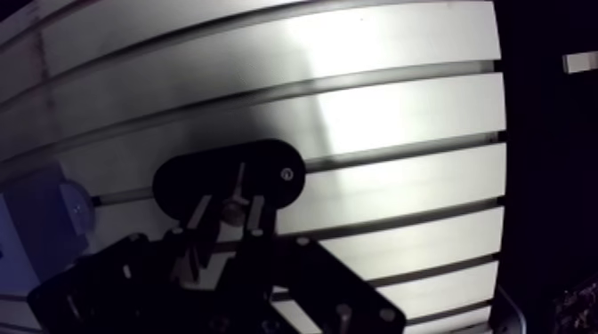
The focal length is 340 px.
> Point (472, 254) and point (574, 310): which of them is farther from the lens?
point (574, 310)
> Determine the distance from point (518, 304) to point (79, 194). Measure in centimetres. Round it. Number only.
40
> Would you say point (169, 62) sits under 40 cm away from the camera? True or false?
True.
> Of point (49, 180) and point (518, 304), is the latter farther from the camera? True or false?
True.
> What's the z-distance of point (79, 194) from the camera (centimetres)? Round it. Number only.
23
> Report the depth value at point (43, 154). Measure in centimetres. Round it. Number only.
23
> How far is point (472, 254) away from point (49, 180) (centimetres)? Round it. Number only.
33
